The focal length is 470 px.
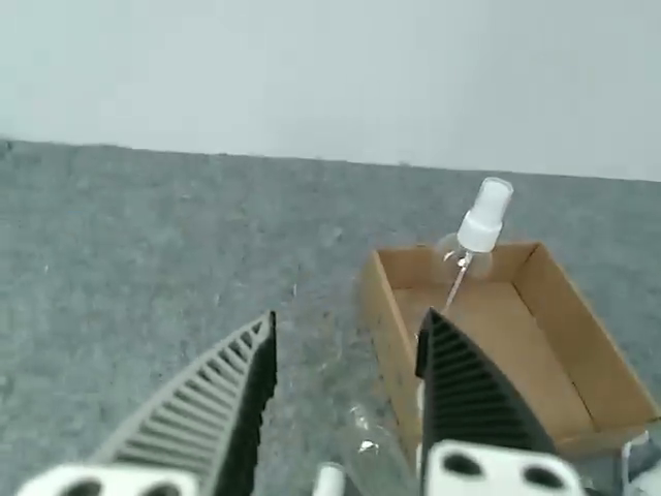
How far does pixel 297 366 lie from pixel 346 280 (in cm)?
9.1

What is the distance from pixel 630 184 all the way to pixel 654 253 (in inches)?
4.86

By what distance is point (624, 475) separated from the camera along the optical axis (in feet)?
1.005

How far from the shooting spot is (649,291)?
43.6cm

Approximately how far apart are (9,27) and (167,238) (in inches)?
8.27

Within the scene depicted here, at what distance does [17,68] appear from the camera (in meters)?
0.399

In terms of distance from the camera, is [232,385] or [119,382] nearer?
[232,385]

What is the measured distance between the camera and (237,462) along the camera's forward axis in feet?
0.279

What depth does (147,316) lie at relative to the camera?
33.8 centimetres

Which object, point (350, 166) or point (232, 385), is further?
point (350, 166)

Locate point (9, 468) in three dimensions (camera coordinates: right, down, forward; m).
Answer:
(-0.179, 0.122, 0.258)

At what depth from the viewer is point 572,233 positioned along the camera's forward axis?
1.573 feet

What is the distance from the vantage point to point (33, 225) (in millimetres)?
380

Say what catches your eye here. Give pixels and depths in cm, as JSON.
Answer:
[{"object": "box", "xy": [578, 363], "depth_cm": 34.6}]

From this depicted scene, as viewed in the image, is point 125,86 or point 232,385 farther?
point 125,86

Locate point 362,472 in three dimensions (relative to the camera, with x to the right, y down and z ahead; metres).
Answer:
(0.020, 0.136, 0.286)

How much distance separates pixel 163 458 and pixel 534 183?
1.756 feet

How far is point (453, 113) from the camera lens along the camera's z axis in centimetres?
48.1
